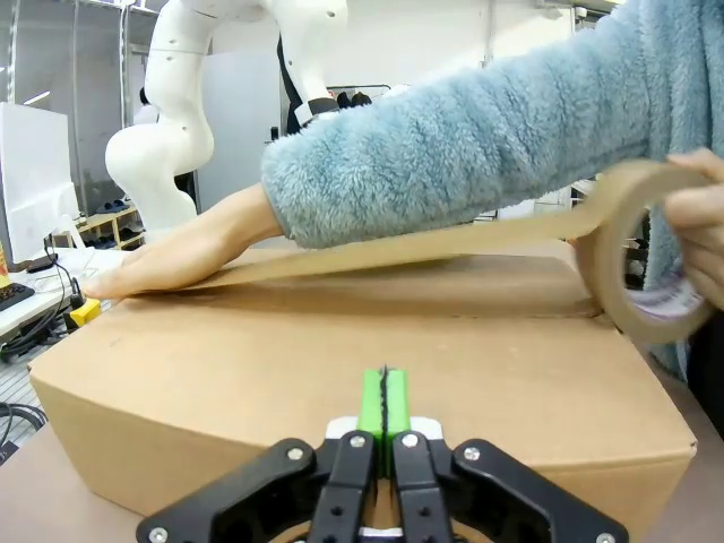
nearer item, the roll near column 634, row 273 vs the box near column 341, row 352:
The box.
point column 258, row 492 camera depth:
8.7 cm.
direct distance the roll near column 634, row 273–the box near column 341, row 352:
303.0 cm.
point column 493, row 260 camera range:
34.0 cm.
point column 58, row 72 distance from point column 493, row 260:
330.2 cm.
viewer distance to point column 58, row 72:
207.1 cm.
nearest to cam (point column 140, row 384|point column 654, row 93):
Point column 140, row 384.
